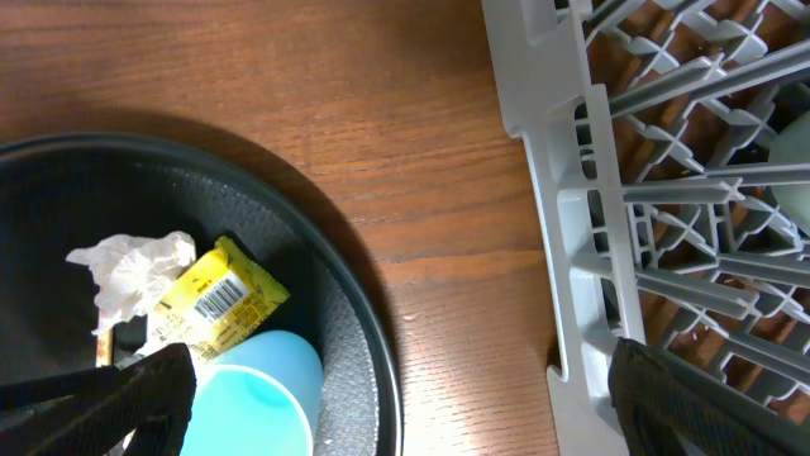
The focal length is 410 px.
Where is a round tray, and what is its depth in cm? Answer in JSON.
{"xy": [96, 185], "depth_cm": 26.0}
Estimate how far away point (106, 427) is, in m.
0.07
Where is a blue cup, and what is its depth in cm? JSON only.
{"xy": [257, 399], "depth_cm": 26.3}
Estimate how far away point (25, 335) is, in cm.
26.5
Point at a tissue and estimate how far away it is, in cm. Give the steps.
Pixel: (136, 265)
Edges: (124, 235), (151, 310)
Size in the image = √((151 - 124)² + (310 - 235)²) = 80 px
Physical size ≈ 4.7 cm
Distance from the camera = focal length × physical size / size in the image = 410 × 4.7 / 80 = 24.1 cm
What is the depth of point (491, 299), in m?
0.27
